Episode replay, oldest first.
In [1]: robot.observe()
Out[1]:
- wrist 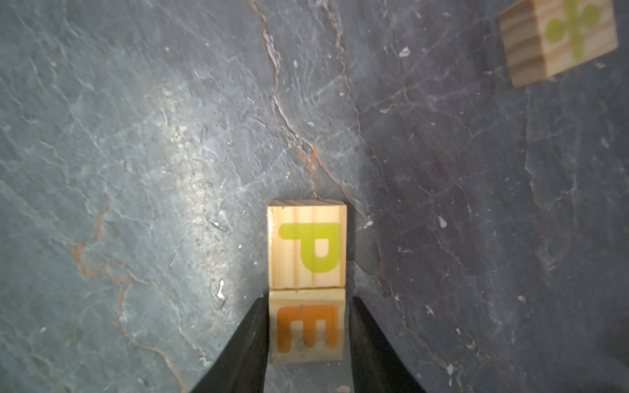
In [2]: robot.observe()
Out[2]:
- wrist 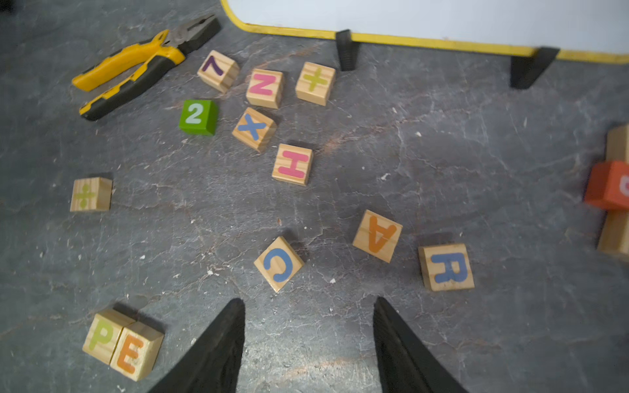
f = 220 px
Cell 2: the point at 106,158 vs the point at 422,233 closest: the point at 422,233
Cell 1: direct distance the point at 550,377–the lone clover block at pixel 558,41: 15.3 cm
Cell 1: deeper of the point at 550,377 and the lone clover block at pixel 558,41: the point at 550,377
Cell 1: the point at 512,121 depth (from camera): 10.0 cm
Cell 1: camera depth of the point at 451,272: 10.5 cm
